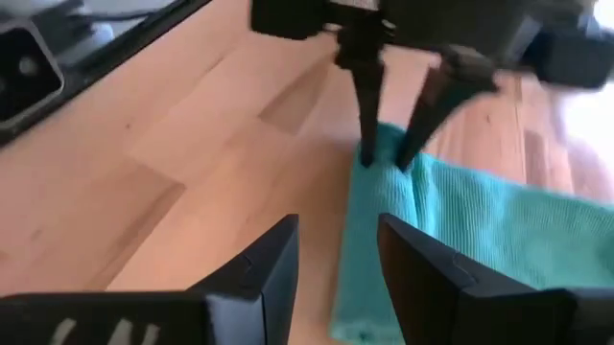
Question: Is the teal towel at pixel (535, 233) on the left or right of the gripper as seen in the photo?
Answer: I'd say right.

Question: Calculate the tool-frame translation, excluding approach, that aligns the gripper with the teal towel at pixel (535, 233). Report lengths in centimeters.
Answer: Move the gripper 14.8 cm to the right and 5.9 cm down.

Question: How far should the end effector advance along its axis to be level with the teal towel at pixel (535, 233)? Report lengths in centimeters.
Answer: 9.2 cm from the fingertips.

